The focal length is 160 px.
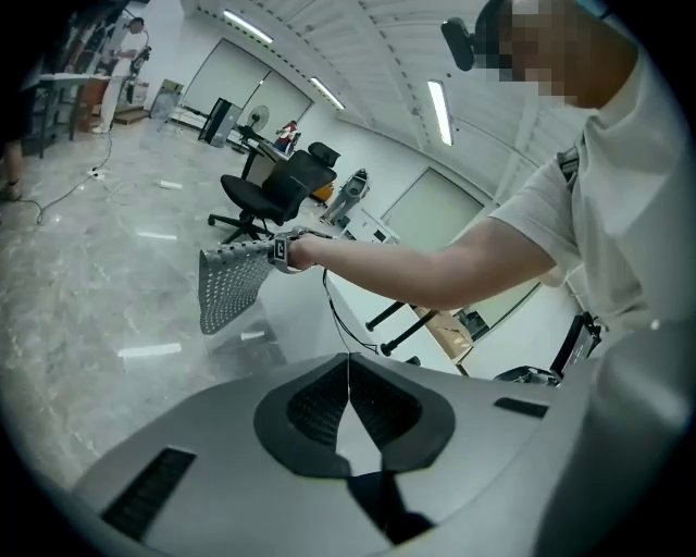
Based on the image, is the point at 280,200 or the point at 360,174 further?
the point at 360,174

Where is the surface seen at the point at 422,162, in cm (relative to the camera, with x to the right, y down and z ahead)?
(175.6, -262.8, 316.4)

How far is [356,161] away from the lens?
13.349 ft

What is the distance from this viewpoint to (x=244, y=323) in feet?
2.712

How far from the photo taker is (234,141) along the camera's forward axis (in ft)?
10.227

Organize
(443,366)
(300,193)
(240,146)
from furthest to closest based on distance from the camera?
(240,146) → (300,193) → (443,366)

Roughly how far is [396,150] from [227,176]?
411.4 cm

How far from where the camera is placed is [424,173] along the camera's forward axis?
125.39 inches

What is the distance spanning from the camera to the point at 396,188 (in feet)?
11.592

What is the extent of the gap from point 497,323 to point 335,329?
11.148 feet

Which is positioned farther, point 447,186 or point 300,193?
point 447,186

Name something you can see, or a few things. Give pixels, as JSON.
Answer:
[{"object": "mat", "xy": [228, 286]}]

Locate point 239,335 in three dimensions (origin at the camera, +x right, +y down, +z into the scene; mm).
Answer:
(-568, 317, 763)

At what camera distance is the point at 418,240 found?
3.320 metres

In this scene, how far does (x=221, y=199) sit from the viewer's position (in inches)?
56.23

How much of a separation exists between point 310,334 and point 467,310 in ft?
10.466

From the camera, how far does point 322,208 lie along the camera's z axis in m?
4.000

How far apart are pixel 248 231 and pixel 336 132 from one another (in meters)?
5.472
